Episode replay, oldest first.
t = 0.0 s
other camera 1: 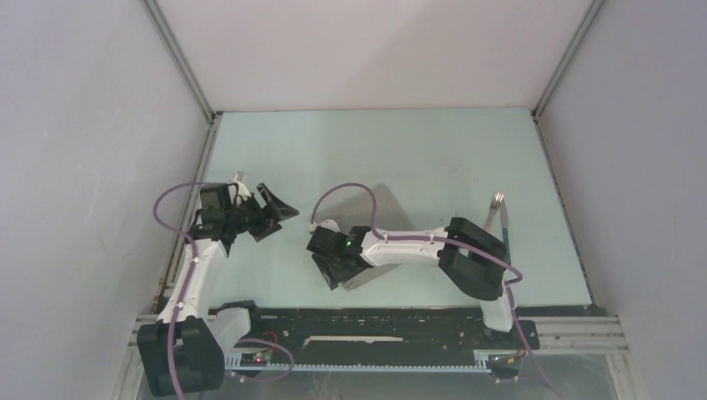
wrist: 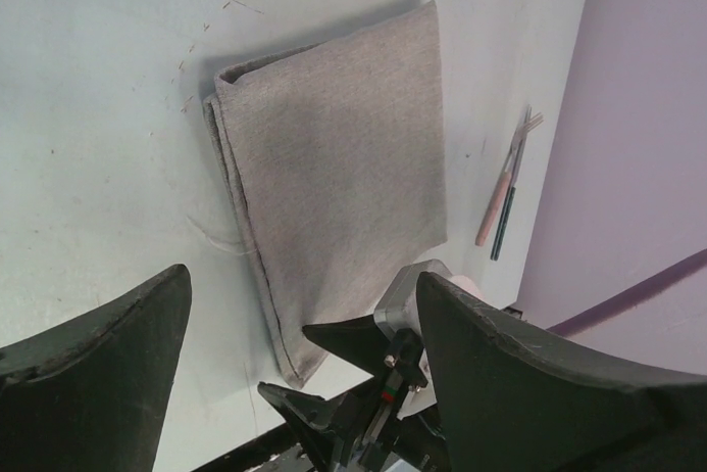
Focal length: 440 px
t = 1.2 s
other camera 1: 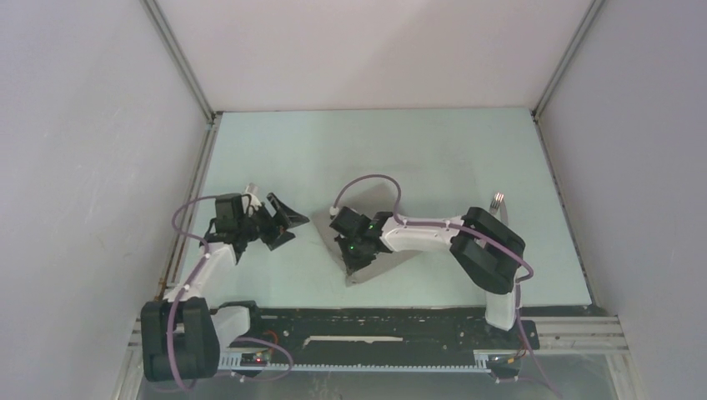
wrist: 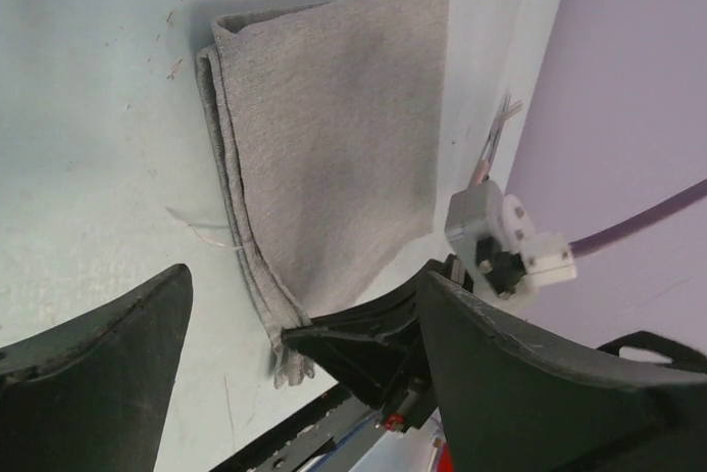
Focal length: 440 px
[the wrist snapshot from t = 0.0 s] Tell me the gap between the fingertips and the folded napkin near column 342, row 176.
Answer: 215 millimeters
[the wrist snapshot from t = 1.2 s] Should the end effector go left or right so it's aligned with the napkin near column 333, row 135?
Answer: right
